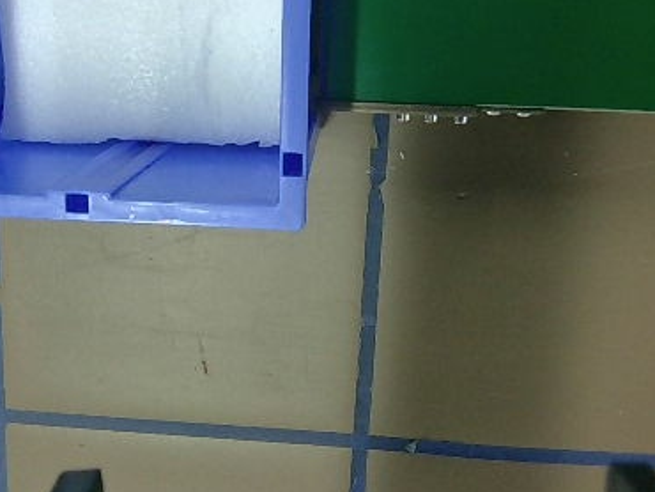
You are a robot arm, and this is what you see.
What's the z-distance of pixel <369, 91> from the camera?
40.4 cm.
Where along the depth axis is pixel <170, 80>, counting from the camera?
44.4 cm.
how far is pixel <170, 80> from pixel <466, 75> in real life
16.0 cm.
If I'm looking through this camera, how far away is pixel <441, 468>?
54.4 cm.
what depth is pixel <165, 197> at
36.3 cm.
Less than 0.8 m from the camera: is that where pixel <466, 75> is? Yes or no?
Yes.
